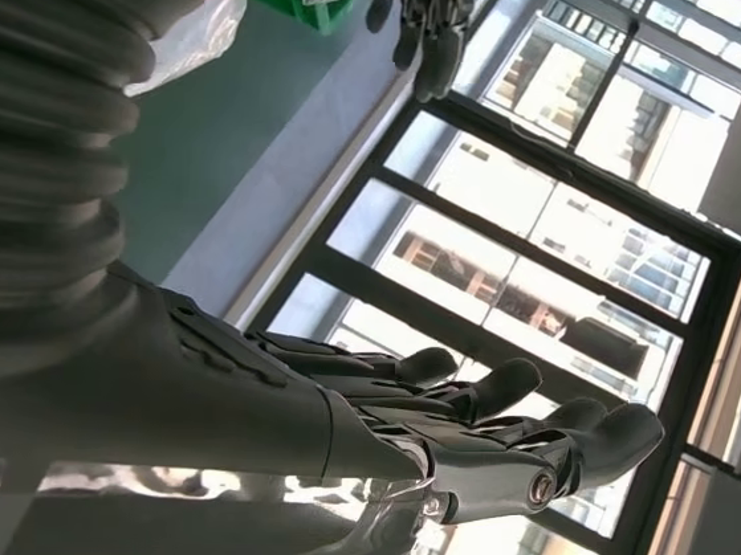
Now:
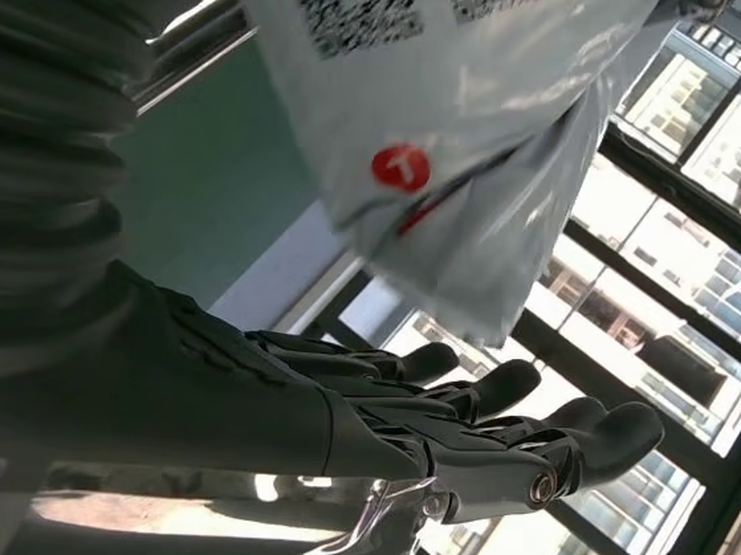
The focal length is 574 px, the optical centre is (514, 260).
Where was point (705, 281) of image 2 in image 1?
[615, 260]
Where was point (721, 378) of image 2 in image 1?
[644, 348]
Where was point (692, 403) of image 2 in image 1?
[621, 377]
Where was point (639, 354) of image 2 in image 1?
[563, 339]
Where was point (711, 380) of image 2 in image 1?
[634, 353]
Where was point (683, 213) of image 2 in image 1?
[583, 194]
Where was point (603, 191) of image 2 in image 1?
[505, 185]
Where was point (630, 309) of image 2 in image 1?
[547, 298]
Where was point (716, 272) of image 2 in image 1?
[623, 249]
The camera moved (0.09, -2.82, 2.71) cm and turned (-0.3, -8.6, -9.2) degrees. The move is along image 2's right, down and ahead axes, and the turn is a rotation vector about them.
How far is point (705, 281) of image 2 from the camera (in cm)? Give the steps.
Same point in image 1: (615, 260)
Lens distortion: small
Without the rotation = (615, 260) rotated by (0.3, 8.6, 9.2) degrees = (705, 281)
Disparity in x = 705 − 705 = 0 px, too small to triangulate
Depth ≈ 292.1 cm
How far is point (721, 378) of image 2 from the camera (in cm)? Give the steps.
Same point in image 1: (644, 348)
Lens distortion: small
Without the rotation = (644, 348) rotated by (0.3, 8.6, 9.2) degrees = (721, 376)
Disparity in y = 376 − 378 = -2 px, too small to triangulate
Depth ≈ 272.2 cm
